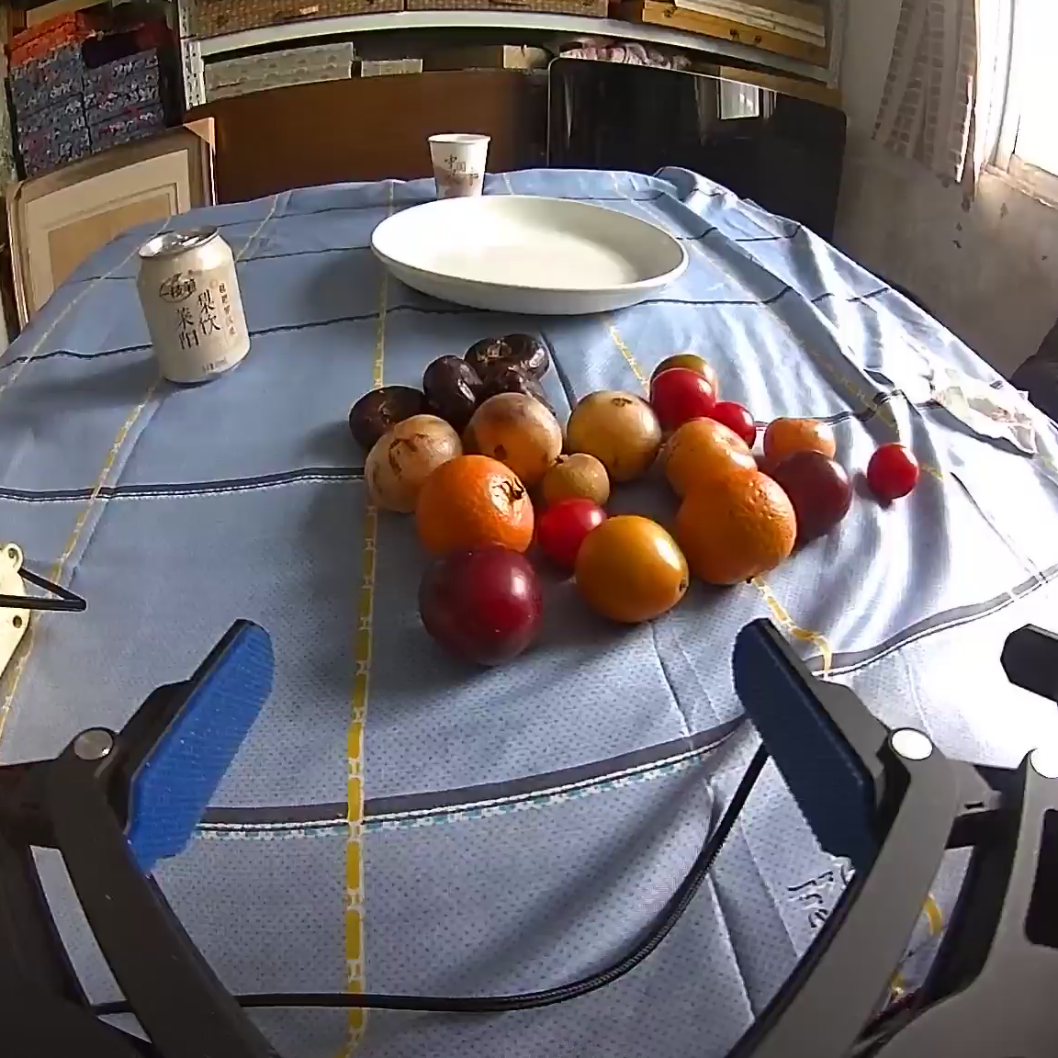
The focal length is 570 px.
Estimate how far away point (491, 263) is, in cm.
45.4
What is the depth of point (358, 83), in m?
1.143
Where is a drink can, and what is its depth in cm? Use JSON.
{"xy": [193, 305], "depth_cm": 28.9}
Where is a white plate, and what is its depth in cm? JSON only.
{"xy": [529, 249], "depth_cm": 48.5}
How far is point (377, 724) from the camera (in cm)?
15.9
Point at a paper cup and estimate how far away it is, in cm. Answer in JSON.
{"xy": [457, 163], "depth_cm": 58.5}
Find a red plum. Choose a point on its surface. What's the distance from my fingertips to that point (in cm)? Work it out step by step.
Where the fingertips would meet: pixel (500, 616), depth ≈ 13.1 cm
Red plum: pixel (479, 602), depth ≈ 16.6 cm
Forward = object depth - fingertip depth = 16.6 - 13.1 = 3.5 cm
Right of the fingertips ≈ -0.6 cm
Down from the fingertips ≈ 0.5 cm
Distance = √(forward² + right² + down²) = √(3.5² + (-0.6)² + 0.5²) = 3.6 cm
